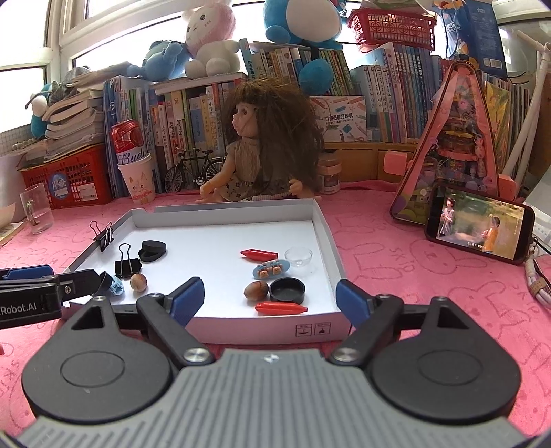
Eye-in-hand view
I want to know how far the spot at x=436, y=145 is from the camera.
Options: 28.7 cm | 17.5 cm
28.7 cm
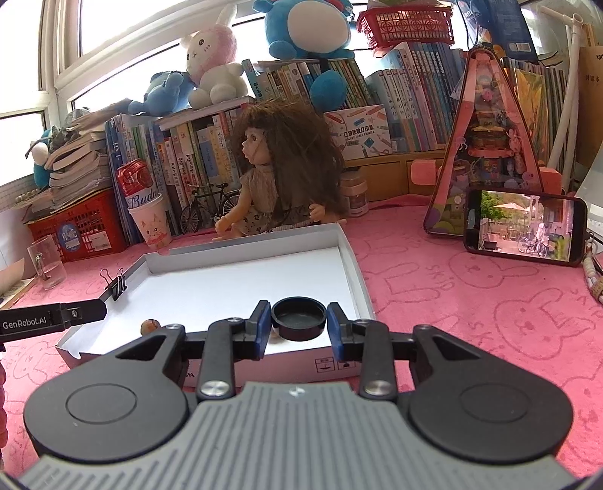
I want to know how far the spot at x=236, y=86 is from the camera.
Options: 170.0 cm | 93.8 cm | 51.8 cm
51.8 cm
